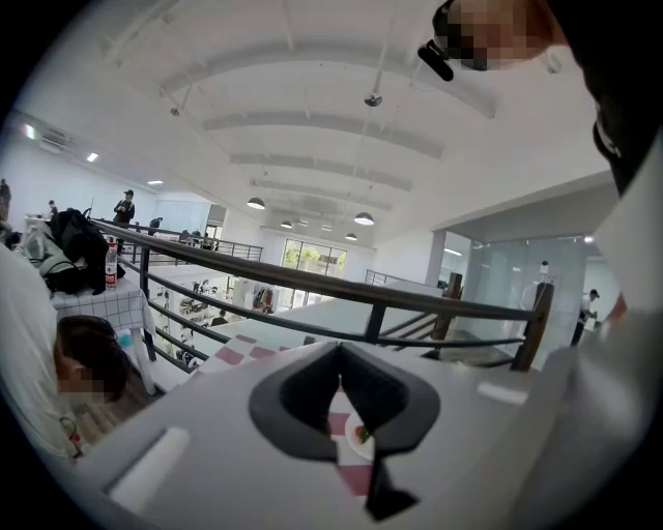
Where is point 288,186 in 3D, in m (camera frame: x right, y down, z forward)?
(-1.492, -2.539, 4.659)

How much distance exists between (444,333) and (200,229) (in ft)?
21.740

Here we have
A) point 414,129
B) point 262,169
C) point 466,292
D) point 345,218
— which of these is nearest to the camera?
point 414,129

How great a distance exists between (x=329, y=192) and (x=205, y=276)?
15.437ft

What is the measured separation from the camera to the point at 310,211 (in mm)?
5597

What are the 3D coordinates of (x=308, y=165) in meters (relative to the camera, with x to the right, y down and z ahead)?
(-0.695, -2.637, 3.688)

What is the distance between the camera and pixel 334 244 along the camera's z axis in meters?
5.682

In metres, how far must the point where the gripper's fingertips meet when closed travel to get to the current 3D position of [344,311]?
2.004

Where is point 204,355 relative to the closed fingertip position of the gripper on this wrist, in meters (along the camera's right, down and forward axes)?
(-0.687, 0.421, 0.501)

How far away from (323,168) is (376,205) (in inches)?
82.04

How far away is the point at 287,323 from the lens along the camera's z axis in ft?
2.049

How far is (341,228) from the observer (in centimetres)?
579.9

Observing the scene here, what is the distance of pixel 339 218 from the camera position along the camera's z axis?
5.776 metres

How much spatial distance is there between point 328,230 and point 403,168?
3341 millimetres

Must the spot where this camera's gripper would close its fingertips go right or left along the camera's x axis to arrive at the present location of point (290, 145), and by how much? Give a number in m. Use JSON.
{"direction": "left", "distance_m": 1.048}

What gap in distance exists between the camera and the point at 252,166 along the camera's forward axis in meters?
3.820

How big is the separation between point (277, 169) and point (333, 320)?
14.054 feet

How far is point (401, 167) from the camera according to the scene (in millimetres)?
3171

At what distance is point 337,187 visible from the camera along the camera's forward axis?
452.2 cm

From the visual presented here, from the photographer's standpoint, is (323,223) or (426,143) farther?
(323,223)

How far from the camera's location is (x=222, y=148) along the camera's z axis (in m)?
3.048

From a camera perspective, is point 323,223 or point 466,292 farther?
point 323,223

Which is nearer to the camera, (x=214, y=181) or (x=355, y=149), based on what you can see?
(x=355, y=149)

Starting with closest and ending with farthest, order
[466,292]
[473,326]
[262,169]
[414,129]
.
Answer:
[414,129]
[473,326]
[466,292]
[262,169]

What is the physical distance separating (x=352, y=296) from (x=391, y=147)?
3.435 meters

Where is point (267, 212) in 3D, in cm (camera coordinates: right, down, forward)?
(-265.8, -208.9, 579.1)

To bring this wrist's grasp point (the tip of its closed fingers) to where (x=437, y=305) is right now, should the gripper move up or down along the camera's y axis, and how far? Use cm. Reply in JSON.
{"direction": "down", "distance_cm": 13.0}
